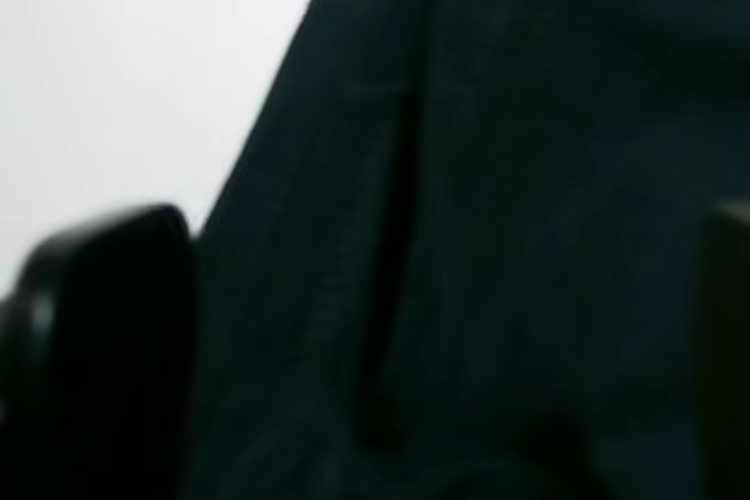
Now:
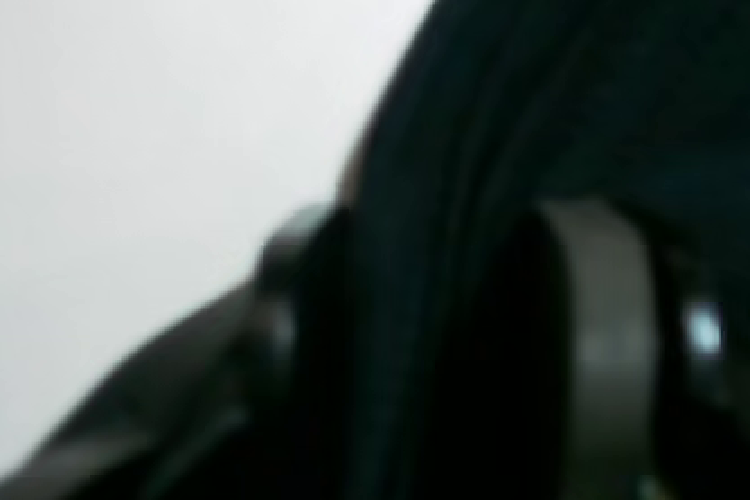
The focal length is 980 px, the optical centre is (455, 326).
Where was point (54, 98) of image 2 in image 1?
out of view
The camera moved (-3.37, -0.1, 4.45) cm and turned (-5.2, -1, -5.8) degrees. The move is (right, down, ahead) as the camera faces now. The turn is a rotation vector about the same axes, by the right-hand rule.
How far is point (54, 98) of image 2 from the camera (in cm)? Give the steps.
Same point in image 1: out of view, so can't triangulate
Depth by eye ≈ 11.5 cm
